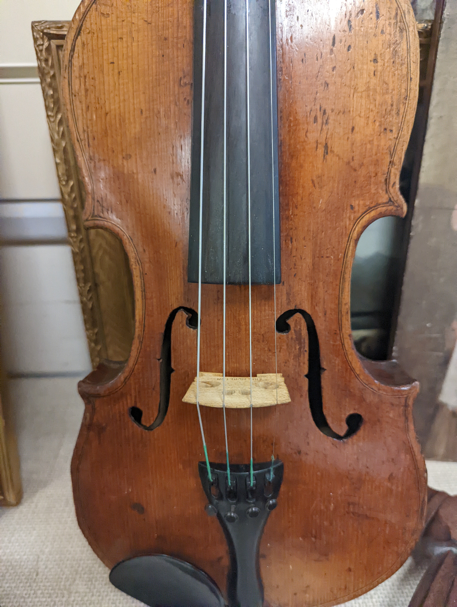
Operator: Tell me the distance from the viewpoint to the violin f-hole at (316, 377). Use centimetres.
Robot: 23.8cm.
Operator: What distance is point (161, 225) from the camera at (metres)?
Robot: 0.231m.
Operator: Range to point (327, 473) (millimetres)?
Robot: 240mm.
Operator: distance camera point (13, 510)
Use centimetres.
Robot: 32.6cm.
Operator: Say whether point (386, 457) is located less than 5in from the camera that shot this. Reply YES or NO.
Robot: NO.
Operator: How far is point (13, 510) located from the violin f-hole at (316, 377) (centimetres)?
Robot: 24.9cm.
